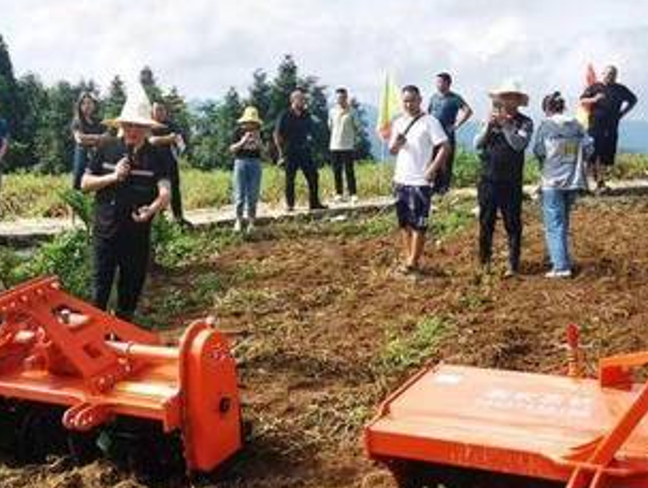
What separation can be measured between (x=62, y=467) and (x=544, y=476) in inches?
94.2

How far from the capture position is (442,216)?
12.0 metres

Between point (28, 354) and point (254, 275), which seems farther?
point (254, 275)

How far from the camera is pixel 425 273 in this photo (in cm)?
864

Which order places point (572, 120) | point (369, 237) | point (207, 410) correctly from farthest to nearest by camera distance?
1. point (369, 237)
2. point (572, 120)
3. point (207, 410)

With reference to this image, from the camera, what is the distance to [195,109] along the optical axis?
44.8 meters

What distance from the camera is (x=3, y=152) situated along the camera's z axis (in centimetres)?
1104

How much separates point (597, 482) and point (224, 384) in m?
1.83

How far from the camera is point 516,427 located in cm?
357

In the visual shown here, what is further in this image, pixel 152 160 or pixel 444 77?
pixel 444 77

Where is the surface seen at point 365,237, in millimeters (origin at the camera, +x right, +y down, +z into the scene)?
(469, -81, 11071)

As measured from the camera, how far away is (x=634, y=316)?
22.4 ft

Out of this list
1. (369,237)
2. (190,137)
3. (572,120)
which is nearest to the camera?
(572,120)

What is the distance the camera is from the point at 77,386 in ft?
14.6

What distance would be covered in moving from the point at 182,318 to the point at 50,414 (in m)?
3.07

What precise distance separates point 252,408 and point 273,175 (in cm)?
1587

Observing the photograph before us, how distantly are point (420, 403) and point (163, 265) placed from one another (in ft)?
20.8

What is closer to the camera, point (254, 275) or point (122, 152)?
point (122, 152)

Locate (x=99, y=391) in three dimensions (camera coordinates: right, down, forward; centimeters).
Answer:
(-102, 66, 435)

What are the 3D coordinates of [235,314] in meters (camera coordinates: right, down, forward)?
(-0.71, 0.56, 7.72)

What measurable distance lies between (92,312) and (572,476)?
8.03ft

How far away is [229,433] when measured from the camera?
4470 mm

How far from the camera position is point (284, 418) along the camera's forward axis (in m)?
5.19
